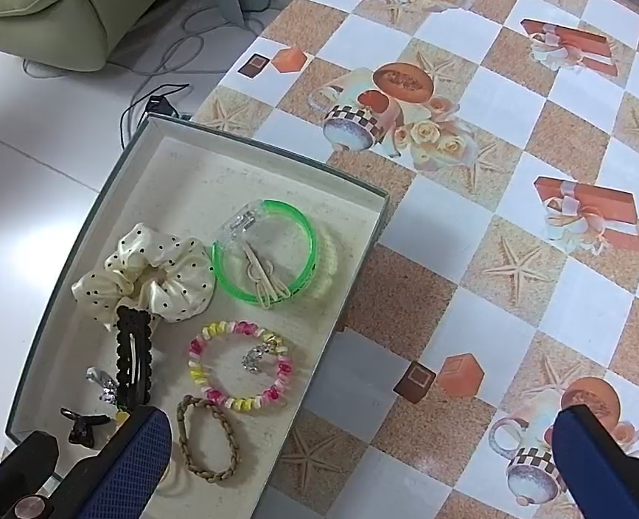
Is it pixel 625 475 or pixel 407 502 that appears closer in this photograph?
pixel 625 475

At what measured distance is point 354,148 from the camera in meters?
0.355

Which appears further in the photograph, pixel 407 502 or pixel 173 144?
pixel 173 144

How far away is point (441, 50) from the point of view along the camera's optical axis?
372 millimetres

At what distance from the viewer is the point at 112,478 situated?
0.082 metres

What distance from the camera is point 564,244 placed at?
1.028 feet

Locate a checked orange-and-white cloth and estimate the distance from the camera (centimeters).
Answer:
[557, 295], 30.3 centimeters

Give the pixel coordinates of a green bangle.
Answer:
[266,251]

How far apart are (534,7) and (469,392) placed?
1.240 ft

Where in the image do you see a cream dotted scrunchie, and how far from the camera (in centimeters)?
[152, 280], 31.7 centimeters

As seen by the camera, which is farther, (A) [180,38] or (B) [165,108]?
(A) [180,38]

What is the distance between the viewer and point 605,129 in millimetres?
334

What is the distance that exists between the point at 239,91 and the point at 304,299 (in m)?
0.197

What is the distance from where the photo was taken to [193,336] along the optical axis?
0.321 metres

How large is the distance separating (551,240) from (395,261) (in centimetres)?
12.3

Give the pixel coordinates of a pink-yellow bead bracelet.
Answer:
(240, 365)

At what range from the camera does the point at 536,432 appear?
27.9cm

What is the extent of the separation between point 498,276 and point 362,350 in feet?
0.369

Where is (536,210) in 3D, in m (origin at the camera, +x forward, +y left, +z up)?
(0.323, -0.167, 0.039)

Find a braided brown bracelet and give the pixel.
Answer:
(207, 439)

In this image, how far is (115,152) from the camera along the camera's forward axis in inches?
42.02

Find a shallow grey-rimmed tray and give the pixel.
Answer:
(365, 236)

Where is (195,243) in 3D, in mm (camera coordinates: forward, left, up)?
(332, 93, 13)
